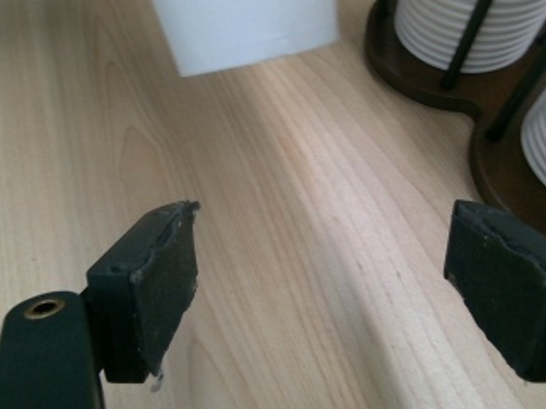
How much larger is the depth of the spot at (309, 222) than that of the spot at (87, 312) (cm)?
About 11.2 cm.
